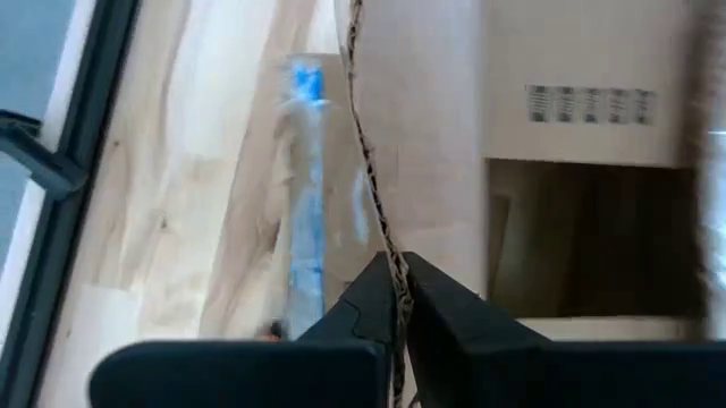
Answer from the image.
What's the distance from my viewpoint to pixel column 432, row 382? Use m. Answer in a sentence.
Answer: Pixel column 432, row 382 sits 0.073 m from the camera.
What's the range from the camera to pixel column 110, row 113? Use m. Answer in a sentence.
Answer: Pixel column 110, row 113 is at a depth of 0.274 m.
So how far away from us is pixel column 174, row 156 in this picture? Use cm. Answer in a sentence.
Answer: From where the picture was taken, pixel column 174, row 156 is about 28.2 cm away.
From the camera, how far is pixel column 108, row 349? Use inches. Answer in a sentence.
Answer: Seen from the camera, pixel column 108, row 349 lies at a depth of 10.7 in.
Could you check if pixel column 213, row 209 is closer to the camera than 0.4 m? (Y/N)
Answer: Y
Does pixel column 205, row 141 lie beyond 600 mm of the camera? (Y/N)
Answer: N
